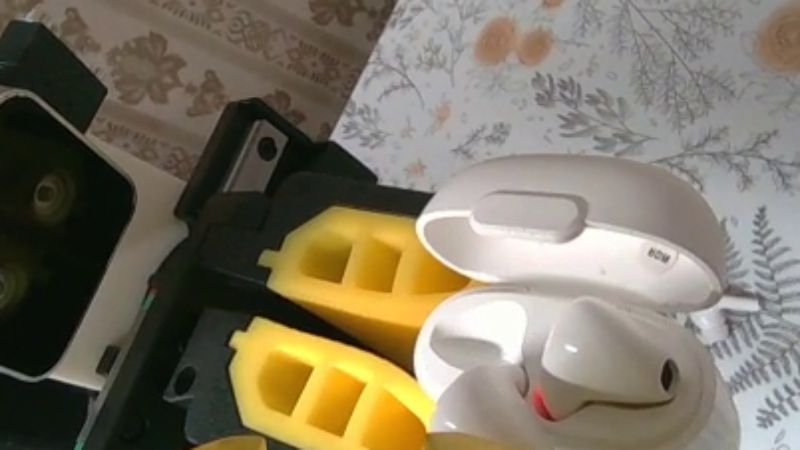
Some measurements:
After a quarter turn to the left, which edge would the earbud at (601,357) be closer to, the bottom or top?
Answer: top
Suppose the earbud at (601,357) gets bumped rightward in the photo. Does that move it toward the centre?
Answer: no
